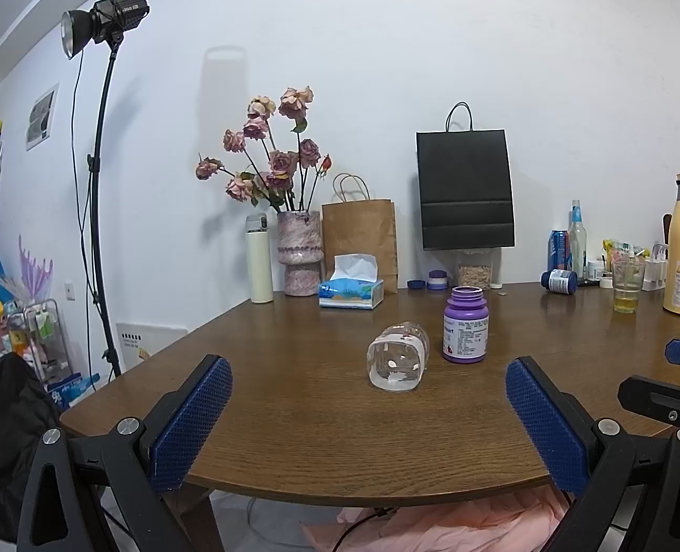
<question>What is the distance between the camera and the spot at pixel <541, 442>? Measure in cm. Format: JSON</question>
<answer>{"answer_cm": 7}</answer>
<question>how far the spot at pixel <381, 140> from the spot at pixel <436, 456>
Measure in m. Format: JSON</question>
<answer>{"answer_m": 0.88}</answer>
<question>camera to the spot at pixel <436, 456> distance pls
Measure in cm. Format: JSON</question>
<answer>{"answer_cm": 23}</answer>
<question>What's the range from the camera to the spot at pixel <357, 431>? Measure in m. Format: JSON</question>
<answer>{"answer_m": 0.28}</answer>
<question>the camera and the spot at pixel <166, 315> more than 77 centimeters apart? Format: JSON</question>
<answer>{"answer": true}</answer>
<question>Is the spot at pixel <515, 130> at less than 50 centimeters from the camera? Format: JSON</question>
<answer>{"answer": false}</answer>
